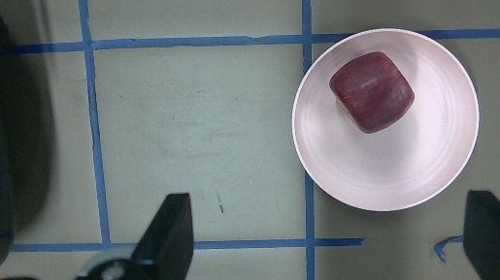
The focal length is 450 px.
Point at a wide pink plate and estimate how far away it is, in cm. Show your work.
Location: (390, 169)
Edge pixels: (292, 120), (478, 120)
Span in pixels = 478 - 292 = 186 px
Actual span ≈ 19.4 cm
Distance = focal length · actual span / span in pixels = 450 · 19.4 / 186 = 46.9 cm
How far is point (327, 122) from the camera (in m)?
0.497
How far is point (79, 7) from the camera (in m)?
0.484
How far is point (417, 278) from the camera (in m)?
0.533
